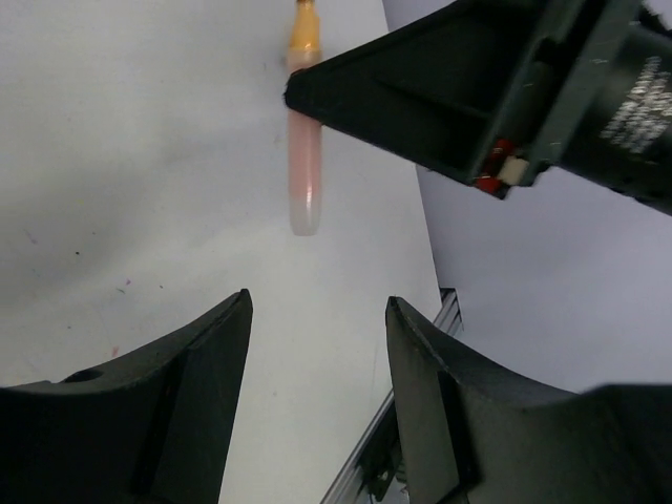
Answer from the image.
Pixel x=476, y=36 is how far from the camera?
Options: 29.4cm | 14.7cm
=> 14.7cm
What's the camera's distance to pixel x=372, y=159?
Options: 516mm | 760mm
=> 516mm
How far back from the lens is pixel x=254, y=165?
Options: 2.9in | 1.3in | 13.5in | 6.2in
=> 13.5in
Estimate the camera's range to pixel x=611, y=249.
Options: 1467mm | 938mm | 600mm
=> 600mm
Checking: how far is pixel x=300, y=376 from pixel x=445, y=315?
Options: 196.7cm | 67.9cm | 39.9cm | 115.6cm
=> 39.9cm
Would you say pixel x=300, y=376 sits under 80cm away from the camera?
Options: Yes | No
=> Yes
